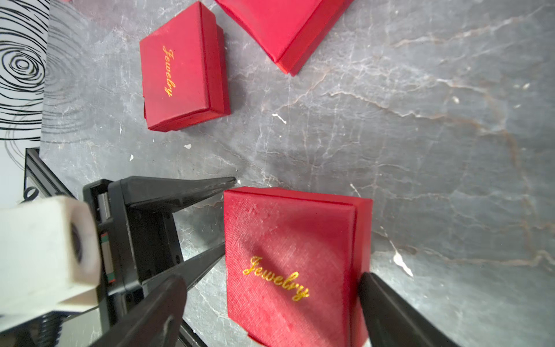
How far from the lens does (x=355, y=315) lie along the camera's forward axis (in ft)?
0.304

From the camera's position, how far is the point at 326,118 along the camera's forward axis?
0.492 ft

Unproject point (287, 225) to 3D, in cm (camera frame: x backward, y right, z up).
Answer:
(-10.1, 0.8, -2.5)

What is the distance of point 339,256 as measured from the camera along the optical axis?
0.287 ft

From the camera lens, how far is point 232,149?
19.3 centimetres

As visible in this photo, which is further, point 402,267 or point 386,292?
point 402,267

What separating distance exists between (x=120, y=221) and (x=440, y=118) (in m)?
0.215

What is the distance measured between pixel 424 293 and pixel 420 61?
13.9cm

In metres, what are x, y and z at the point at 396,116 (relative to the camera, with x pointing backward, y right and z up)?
(-0.129, 0.083, 0.035)

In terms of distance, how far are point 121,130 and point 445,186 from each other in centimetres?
37.4

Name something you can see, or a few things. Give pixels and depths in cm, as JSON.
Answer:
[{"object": "closed jewelry box", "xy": [288, 255], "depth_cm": 10.2}]

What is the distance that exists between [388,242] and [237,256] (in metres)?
0.104

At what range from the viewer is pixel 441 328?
0.122 meters

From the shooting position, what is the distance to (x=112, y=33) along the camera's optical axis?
0.939ft

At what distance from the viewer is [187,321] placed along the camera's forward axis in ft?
0.765

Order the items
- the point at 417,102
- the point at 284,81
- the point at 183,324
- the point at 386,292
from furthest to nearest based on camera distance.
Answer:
the point at 183,324
the point at 284,81
the point at 417,102
the point at 386,292

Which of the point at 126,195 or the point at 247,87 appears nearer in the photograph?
the point at 126,195

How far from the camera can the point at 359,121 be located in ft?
0.457
